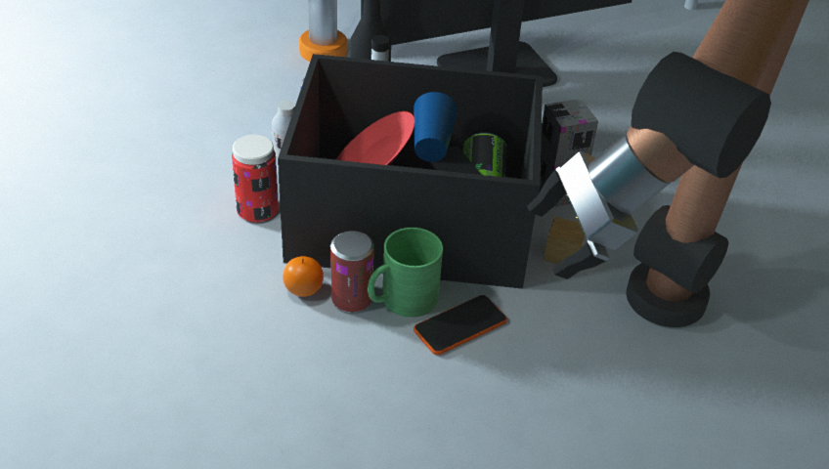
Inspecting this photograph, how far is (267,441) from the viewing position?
1.45m

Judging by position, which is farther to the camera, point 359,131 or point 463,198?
point 359,131

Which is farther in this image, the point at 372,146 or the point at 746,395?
the point at 372,146

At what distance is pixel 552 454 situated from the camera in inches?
57.38

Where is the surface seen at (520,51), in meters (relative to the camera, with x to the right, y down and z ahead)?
(0.229, -0.395, 2.228)

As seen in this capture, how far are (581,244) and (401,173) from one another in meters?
0.36

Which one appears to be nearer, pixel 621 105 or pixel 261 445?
pixel 261 445

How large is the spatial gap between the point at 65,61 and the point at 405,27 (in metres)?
0.71

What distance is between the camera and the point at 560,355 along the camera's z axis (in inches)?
62.89

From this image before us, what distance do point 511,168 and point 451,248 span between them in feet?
1.01

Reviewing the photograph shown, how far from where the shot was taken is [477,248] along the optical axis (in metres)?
1.65

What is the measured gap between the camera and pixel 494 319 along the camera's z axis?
5.370ft

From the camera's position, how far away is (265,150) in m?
1.71

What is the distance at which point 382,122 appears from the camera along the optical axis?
1805 millimetres

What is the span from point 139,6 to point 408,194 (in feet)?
3.42

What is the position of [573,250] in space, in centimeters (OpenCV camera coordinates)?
(26.4, 2.7, 172.0)

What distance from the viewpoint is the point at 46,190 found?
72.07 inches
